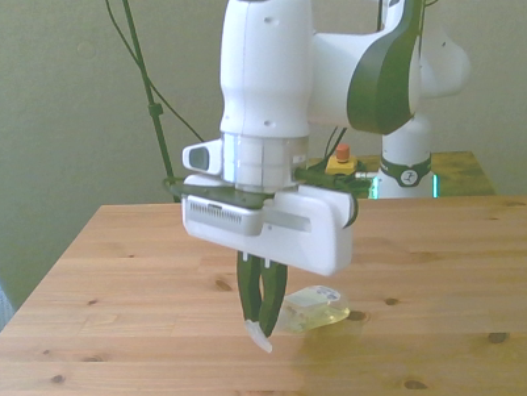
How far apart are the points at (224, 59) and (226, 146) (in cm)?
7.7
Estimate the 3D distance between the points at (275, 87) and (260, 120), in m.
0.03
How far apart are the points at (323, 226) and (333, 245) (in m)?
0.02
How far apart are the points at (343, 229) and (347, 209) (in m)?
0.02
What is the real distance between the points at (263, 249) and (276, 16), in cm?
21.7
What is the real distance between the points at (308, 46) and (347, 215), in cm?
15.6
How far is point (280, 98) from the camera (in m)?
0.46
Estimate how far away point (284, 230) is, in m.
0.50
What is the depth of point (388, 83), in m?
0.49
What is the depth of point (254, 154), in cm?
47.0
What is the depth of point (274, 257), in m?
0.52
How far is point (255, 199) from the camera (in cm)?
49.7
